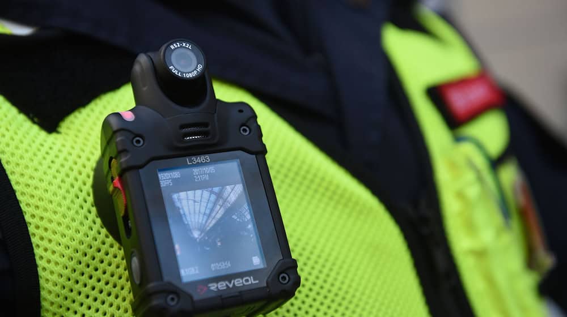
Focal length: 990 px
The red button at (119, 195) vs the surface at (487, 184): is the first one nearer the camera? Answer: yes
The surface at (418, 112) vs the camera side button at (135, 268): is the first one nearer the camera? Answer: no
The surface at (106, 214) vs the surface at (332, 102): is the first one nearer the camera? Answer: yes
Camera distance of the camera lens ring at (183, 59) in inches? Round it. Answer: 15
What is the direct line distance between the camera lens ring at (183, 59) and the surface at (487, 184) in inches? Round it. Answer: 9
